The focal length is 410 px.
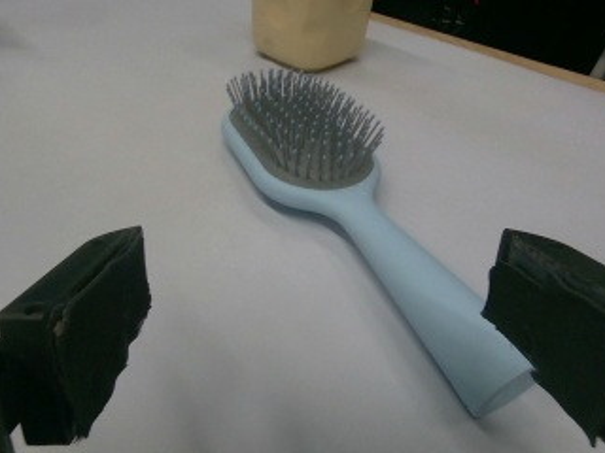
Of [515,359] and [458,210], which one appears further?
[458,210]

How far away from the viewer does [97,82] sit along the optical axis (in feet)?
1.028

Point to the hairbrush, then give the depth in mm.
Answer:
[367, 234], 185 mm

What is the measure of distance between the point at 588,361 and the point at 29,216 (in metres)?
0.225

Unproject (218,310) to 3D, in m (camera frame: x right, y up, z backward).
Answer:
(-0.035, -0.035, -0.167)

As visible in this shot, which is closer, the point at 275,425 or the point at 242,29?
the point at 275,425

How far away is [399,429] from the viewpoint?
0.456 ft

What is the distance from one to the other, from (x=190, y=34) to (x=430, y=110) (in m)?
0.252

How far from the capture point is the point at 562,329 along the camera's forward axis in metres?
0.074

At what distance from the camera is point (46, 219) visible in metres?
0.196

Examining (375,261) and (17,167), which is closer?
(375,261)

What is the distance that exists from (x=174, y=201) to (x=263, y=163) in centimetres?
5.2

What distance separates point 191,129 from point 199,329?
0.158m

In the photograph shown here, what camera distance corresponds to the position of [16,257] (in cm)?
17.6

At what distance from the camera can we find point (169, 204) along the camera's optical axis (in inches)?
8.36

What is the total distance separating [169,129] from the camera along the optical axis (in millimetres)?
269

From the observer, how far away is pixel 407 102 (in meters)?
0.327

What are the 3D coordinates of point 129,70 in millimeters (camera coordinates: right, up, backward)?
(-145, 131, -334)
